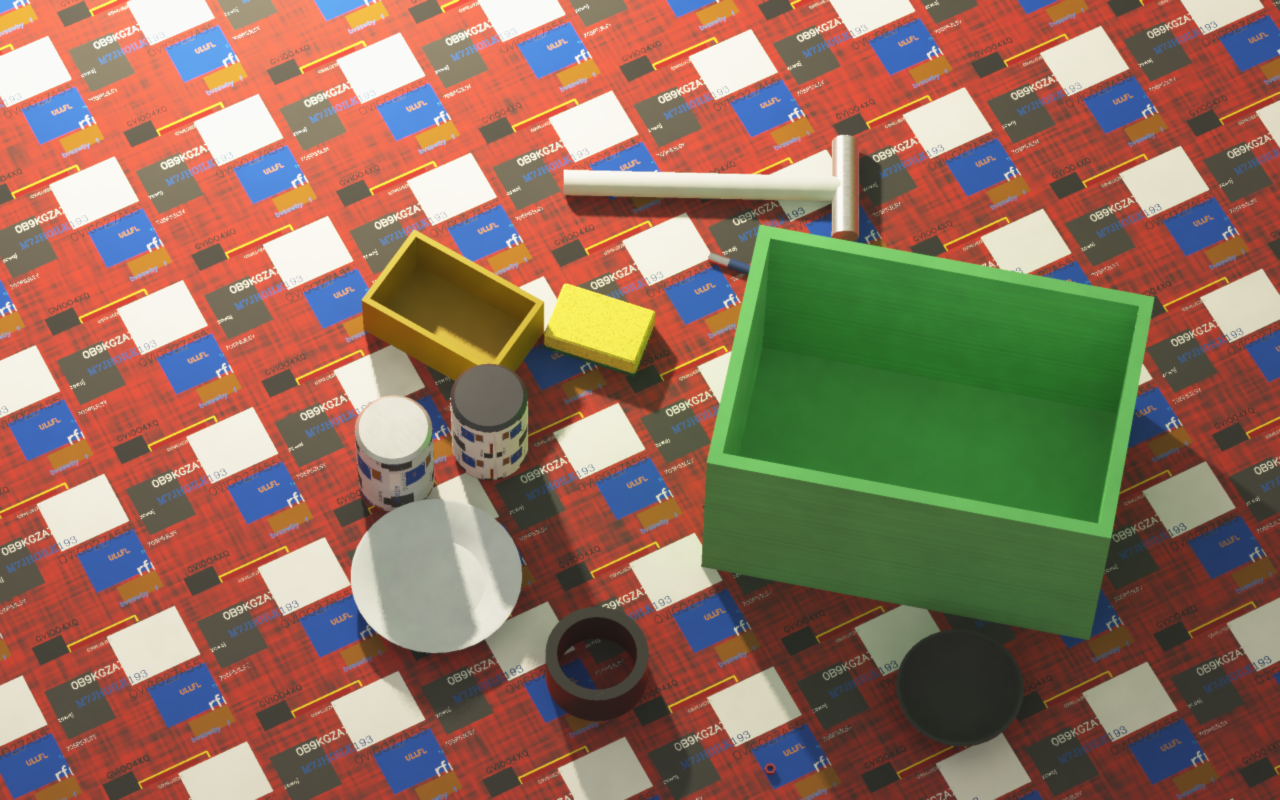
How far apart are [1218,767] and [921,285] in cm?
53.7

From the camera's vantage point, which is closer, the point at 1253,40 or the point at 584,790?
the point at 584,790

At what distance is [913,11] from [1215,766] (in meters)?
0.882

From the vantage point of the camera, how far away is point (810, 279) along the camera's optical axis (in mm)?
4941

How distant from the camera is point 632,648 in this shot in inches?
193.02

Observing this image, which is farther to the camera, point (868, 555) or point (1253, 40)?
point (1253, 40)

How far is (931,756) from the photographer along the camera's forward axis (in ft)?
16.006

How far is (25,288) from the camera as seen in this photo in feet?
16.743

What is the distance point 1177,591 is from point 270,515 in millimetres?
880

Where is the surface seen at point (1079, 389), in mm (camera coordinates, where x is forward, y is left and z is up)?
(5024, -429, 10)

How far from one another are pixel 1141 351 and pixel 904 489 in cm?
27.0

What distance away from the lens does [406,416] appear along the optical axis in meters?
4.917

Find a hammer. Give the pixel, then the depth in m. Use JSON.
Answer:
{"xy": [741, 186], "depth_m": 5.141}

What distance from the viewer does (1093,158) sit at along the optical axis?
5.190 meters

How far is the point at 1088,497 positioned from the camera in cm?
500.7

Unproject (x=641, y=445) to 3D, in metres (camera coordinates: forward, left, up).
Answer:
(5.030, -0.001, -0.044)

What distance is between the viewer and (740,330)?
4.841 metres
